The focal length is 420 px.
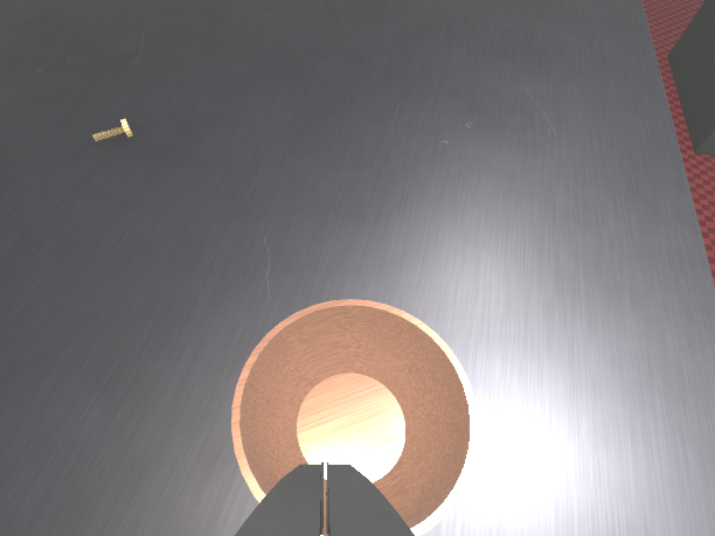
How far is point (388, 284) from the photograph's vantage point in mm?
228

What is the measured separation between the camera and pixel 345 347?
0.636 feet

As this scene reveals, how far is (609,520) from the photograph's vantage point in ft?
0.571

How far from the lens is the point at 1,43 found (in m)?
0.343

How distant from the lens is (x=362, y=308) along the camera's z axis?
183 mm

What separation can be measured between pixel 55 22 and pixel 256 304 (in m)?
0.360

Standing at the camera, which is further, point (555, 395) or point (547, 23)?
point (547, 23)

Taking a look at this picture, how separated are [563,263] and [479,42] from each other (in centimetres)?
22.5

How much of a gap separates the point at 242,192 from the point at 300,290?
81mm

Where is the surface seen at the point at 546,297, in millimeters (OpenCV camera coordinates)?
(97, 15, 229)

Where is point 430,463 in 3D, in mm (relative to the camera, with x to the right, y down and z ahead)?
(28, 76, 168)

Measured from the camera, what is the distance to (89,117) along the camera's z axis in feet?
0.964

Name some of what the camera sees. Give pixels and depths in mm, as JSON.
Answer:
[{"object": "bowl", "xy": [359, 406], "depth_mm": 188}, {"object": "bolt", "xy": [115, 131], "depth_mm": 276}]

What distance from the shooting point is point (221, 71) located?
0.331 metres

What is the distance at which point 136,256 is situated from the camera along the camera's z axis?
0.230 meters

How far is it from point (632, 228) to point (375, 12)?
0.943 feet

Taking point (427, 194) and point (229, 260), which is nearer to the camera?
point (229, 260)

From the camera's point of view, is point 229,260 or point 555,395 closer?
point 555,395
